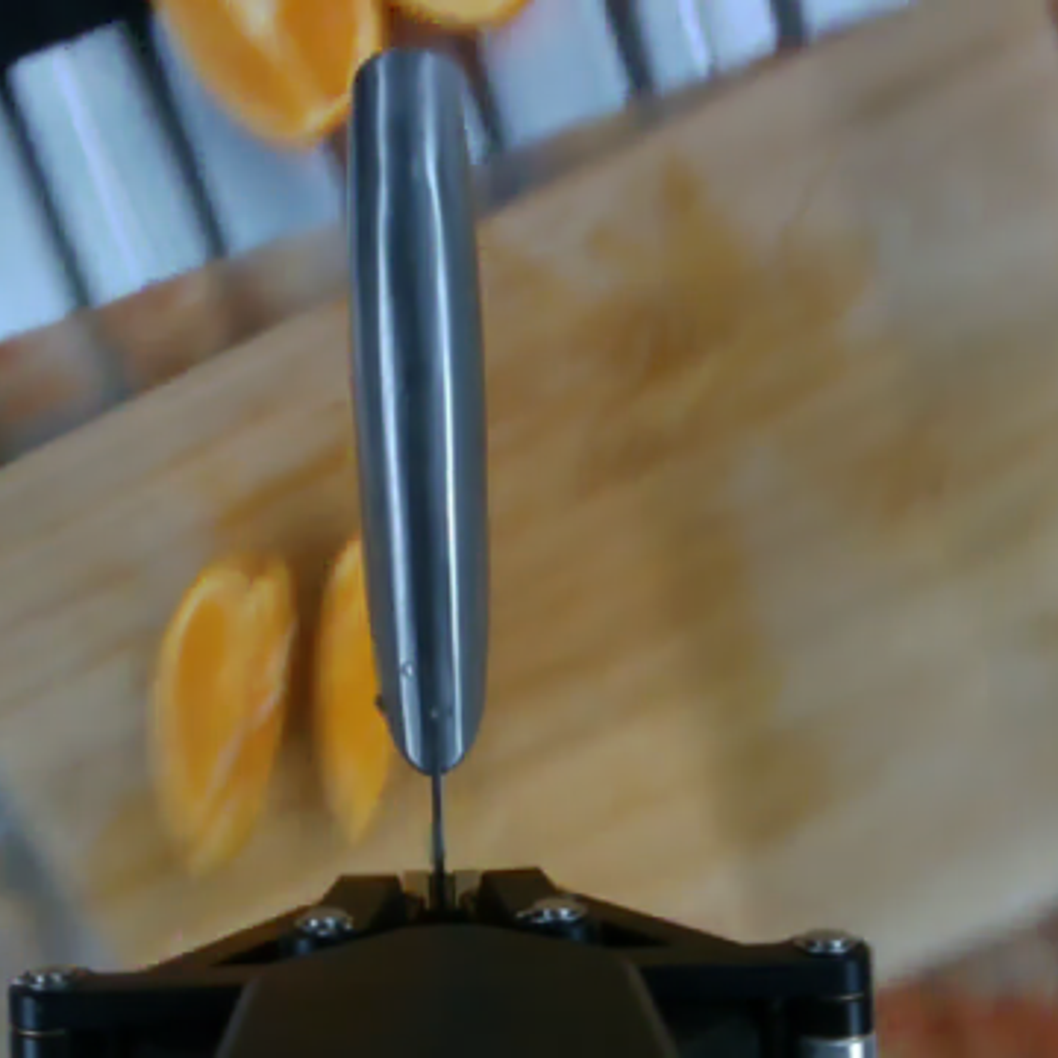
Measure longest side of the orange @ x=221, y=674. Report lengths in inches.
Approx. 3.2 in.
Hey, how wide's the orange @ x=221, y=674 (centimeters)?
Approx. 3.4 cm.
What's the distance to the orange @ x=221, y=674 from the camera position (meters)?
Approx. 0.334 m.
